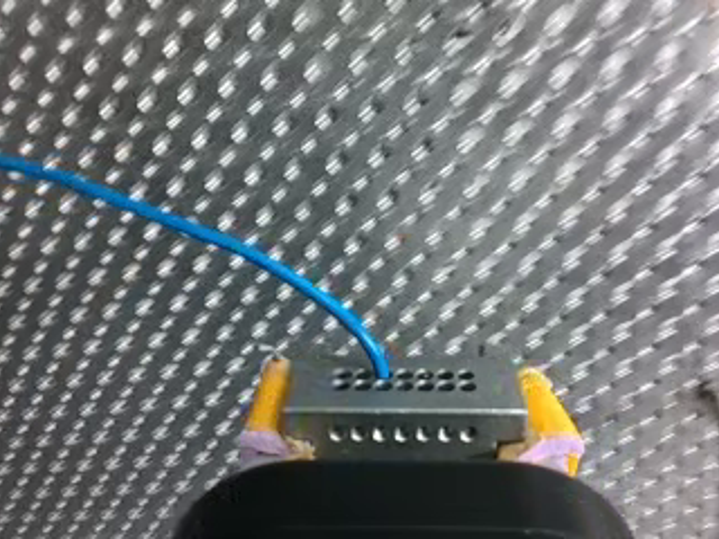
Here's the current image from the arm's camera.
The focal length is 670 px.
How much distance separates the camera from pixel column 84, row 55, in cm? I'd say 31.2cm.
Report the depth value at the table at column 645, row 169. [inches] Roughly 11.0in from the viewpoint.
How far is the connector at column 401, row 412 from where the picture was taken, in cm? Close to 11.8cm.
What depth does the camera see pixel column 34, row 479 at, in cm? The depth is 43.9cm.
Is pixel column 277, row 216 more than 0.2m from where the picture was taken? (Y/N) Y.
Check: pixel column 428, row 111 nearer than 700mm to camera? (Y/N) Y.
